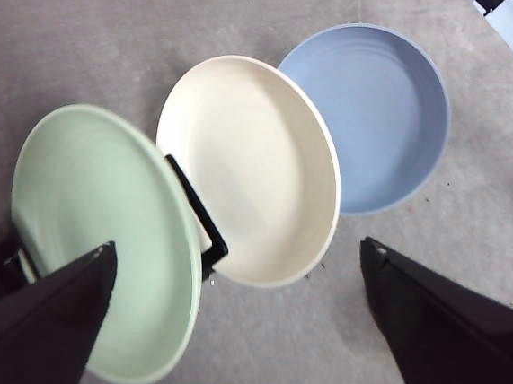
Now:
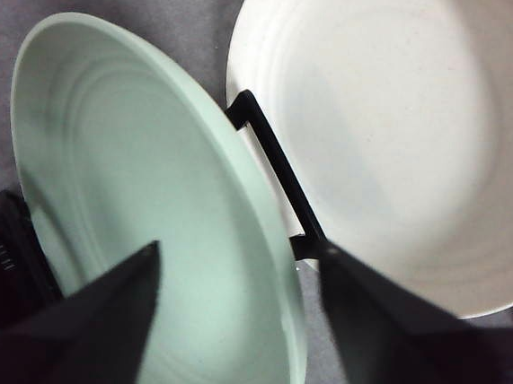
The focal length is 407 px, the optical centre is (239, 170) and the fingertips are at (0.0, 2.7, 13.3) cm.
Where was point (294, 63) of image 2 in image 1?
[198, 138]
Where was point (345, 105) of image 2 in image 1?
[229, 160]
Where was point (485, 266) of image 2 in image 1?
[314, 242]
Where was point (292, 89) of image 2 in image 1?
[198, 153]
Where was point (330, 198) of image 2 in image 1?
[229, 224]
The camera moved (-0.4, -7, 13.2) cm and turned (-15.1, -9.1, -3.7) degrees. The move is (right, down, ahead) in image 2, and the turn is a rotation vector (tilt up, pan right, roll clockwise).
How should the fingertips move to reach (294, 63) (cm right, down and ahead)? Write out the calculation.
Match in image 1: (198, 138)
Lens distortion: small
Corrected for the turn = (198, 138) rotated by (15.1, 9.1, 3.7) degrees = (269, 25)
Disparity in y = 25 - 63 = -38 px
Pixels from centre = 25 - 170 = -145 px
Depth = (focal length × move down - pixels from centre × move ahead) / disparity = (407 × (-7) - (-145) × 13.2) / (-38) = (-2849 - (-1914)) / (-38) = -935 / (-38) = 24.6 cm
Right of the camera = (x - centre x) × depth / focal length = (294 - 239) × 24.6 / 407 = 3.3 cm
Down from the camera = (y - centre y) × depth / focal length = (63 - 170) × 24.6 / 407 = -6.5 cm
From the fingertips = (right, down, depth) - fingertips = (3.3, -6.5, 24.6) - (0.0, 2.7, 13.3) = (3.3, -9.2, 11.3) cm
Is that point where the fingertips would close? no
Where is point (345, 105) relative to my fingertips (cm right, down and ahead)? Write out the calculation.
Match in image 1: (229, 160)
Lens distortion: small
Corrected for the turn = (229, 160) rotated by (15.1, 9.1, 3.7) degrees = (300, 50)
Disparity in y = 50 - 105 = -55 px
Pixels from centre = 50 - 170 = -120 px
Depth = (focal length × move down - pixels from centre × move ahead) / disparity = (407 × (-7) - (-120) × 13.2) / (-55) = (-2849 - (-1584)) / (-55) = -1265 / (-55) = 23.0 cm
Right of the camera = (x - centre x) × depth / focal length = (345 - 239) × 23.0 / 407 = 6.0 cm
Down from the camera = (y - centre y) × depth / focal length = (105 - 170) × 23.0 / 407 = -3.7 cm
From the fingertips = (right, down, depth) - fingertips = (6.0, -3.7, 23.0) - (0.0, 2.7, 13.3) = (6.0, -6.4, 9.7) cm
Is that point where the fingertips would close? no
